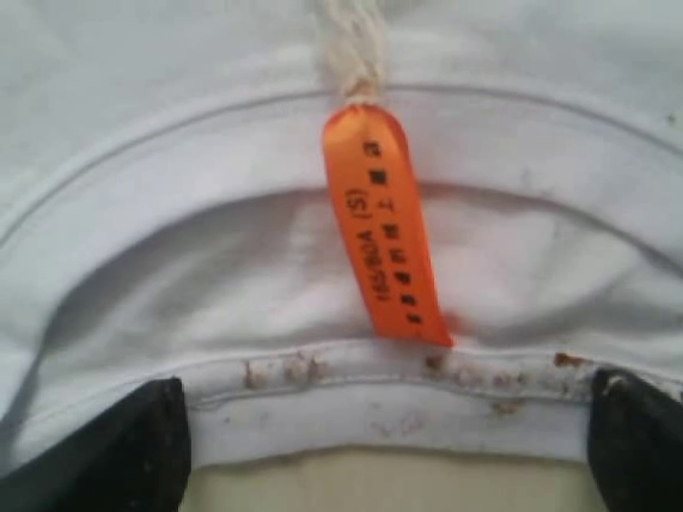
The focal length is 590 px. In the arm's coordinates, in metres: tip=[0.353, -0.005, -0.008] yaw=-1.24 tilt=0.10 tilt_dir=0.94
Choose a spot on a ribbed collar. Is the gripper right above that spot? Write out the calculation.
Ribbed collar: pixel (395, 413)
Spot straight below the gripper: (389, 405)
Gap right in the image ~ 0.002 m
Gap up in the image ~ -0.002 m
Image right, in the arm's axes = (cos(yaw), sin(yaw)) = (cos(-1.24), sin(-1.24)) = (0.325, -0.946)
Image up, in the arm's axes = (-sin(yaw), cos(yaw)) = (0.946, 0.325)
Move = gap right * image right + gap up * image up = 0.002 * (0.325, -0.946) + (-0.002) * (0.946, 0.325) = (-0.001, -0.003) m
Target = tip + move = (0.353, -0.005) + (-0.001, -0.003) = (0.352, -0.008) m
Distance to move = sqrt((-0.001)**2 + (-0.003)**2) = 0.003 m
Lined up (within 0.02 m)? 0.003 < 0.02, so yes
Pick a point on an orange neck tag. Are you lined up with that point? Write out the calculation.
Orange neck tag: pixel (383, 229)
Spot straight below the gripper: (389, 405)
Gap right in the image ~ 0.000 m
Gap up in the image ~ 0.041 m
Image right, in the arm's axes = (cos(yaw), sin(yaw)) = (cos(-1.24), sin(-1.24)) = (0.325, -0.946)
Image up, in the arm's axes = (-sin(yaw), cos(yaw)) = (0.946, 0.325)
Move = gap right * image right + gap up * image up = 0.000 * (0.325, -0.946) + 0.041 * (0.946, 0.325) = (0.039, 0.013) m
Target = tip + move = (0.353, -0.005) + (0.039, 0.013) = (0.392, 0.008) m
Distance to move = sqrt(0.039**2 + 0.013**2) = 0.041 m
Lined up (within 0.02 m)? 0.041 >= 0.02, so no
